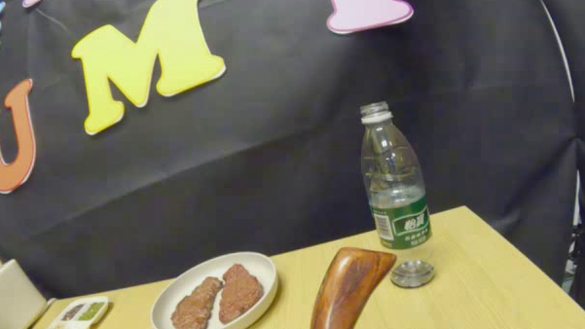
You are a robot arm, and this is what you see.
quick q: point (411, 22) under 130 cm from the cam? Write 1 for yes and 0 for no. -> 1
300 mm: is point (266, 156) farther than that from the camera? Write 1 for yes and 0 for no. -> 1
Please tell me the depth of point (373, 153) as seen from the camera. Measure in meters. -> about 0.304 m
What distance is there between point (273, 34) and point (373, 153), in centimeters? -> about 39.9 cm
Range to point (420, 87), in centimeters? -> about 56.6 cm
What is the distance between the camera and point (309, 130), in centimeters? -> about 58.4 cm
